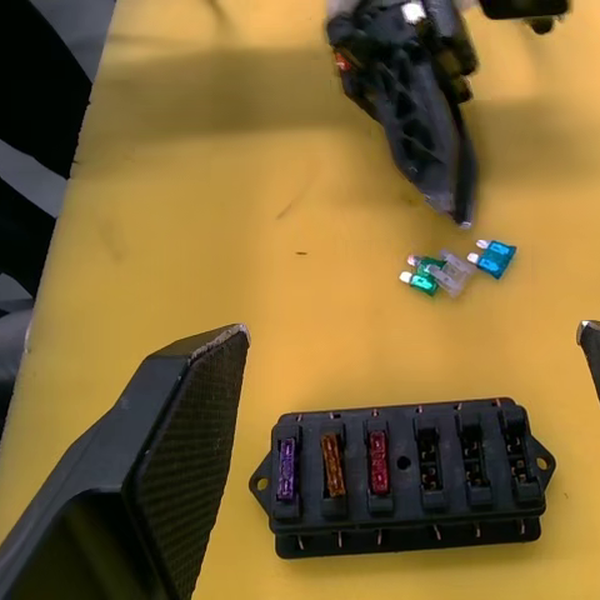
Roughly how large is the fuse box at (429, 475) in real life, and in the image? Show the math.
True span ≈ 11.2 cm
Edges: (250, 488), (554, 466)
Apparent span = √((554 - 250)² + (488 - 466)²) = 305 px
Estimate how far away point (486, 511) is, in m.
0.15
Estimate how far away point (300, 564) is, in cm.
17.2
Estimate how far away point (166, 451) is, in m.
0.06
